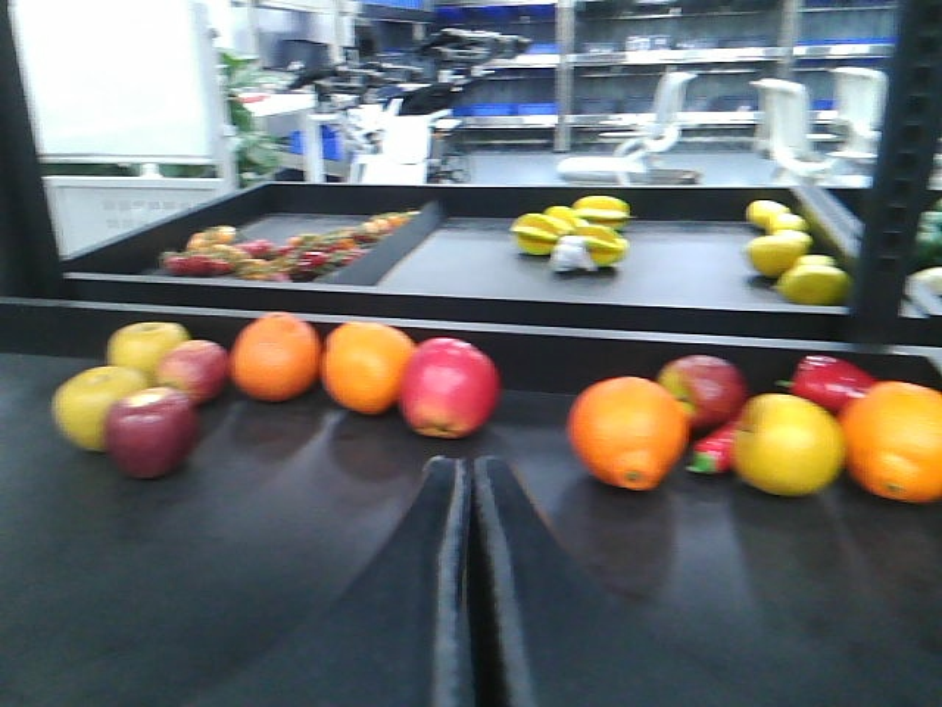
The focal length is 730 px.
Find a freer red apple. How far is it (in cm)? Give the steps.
Position in the image: (711, 389)
Edge pixels: (684, 356), (730, 417)
Size in pixels = √((730 − 684)² + (417 − 356)²) = 76 px
Physical size ≈ 6.9 cm
Distance from the camera = focal length × physical size / size in pixels = 730 × 6.9 / 76 = 66.3 cm
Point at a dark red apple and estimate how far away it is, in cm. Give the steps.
Position in the image: (449, 391)
Edge pixels: (441, 437), (460, 340)
Size in pixels = √((460 − 441)² + (437 − 340)²) = 99 px
Physical size ≈ 9.2 cm
Distance from the camera = focal length × physical size / size in pixels = 730 × 9.2 / 99 = 67.8 cm
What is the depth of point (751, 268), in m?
1.166
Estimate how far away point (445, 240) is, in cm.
140.1
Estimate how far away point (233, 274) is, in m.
1.234
